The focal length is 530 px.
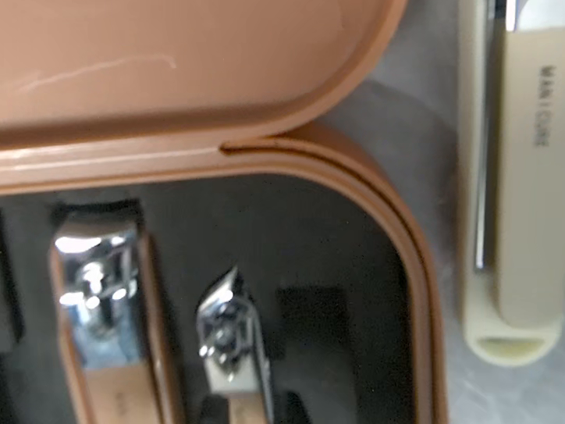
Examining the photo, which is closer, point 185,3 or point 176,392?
point 185,3

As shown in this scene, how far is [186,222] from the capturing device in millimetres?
95

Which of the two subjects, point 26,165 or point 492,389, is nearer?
point 26,165

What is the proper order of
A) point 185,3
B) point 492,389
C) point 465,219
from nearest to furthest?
point 185,3 → point 465,219 → point 492,389

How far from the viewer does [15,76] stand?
0.284 feet

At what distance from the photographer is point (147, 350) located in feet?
0.33

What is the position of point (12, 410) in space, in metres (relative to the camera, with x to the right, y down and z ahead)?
(-0.057, 0.038, 0.110)

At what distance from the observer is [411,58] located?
10.2cm

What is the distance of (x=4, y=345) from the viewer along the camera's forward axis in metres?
0.10

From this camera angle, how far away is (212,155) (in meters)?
0.09

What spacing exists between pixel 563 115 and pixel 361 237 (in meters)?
0.04

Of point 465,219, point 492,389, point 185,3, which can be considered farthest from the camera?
point 492,389

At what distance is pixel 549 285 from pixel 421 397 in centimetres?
3.1

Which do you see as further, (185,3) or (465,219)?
(465,219)

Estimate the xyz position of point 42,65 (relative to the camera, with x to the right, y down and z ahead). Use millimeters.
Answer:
(-43, -24, 86)

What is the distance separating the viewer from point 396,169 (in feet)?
0.36

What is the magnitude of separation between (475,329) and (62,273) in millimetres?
81

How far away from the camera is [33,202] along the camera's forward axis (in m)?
0.09

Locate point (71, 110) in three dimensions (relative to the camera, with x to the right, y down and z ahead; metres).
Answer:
(-0.038, -0.017, 0.090)

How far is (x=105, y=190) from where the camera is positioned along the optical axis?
9.2 cm

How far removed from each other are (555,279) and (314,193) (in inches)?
1.96

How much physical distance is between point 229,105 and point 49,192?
0.118 feet
